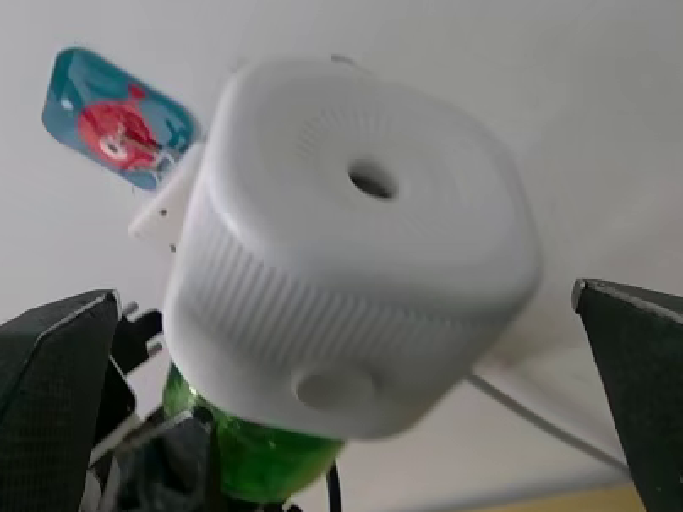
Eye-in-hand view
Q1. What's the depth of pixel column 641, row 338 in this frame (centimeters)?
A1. Roughly 8.9 cm.

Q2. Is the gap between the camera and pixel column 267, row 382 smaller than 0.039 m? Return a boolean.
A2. False

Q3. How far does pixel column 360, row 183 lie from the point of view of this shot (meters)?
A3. Roughly 0.093 m.

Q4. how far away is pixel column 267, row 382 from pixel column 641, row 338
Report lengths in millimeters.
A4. Roughly 49 mm.

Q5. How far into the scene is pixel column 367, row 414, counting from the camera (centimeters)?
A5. Roughly 9.5 cm.

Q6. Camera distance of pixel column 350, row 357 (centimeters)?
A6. Roughly 8.5 cm.

